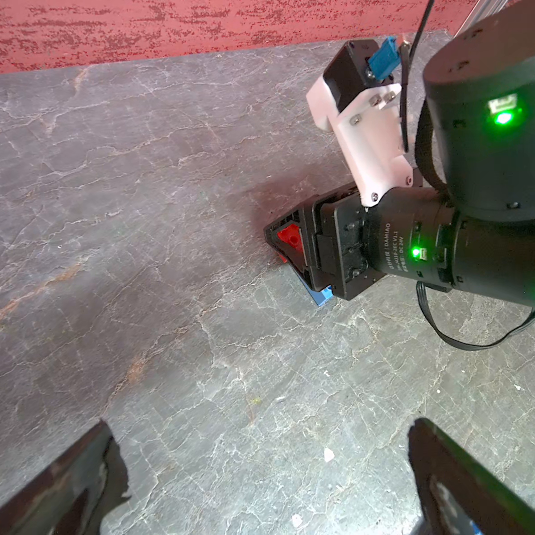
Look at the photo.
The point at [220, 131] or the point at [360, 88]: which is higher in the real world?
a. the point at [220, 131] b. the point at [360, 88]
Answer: b. the point at [360, 88]
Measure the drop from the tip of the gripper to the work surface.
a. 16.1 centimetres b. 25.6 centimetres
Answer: a. 16.1 centimetres
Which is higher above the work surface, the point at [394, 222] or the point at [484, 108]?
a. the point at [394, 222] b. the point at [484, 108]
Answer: b. the point at [484, 108]
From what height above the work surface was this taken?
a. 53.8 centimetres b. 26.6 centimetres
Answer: b. 26.6 centimetres
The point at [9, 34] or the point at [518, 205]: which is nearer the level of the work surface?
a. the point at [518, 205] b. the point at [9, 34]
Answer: b. the point at [9, 34]
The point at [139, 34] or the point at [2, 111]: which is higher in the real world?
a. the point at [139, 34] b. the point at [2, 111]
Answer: a. the point at [139, 34]
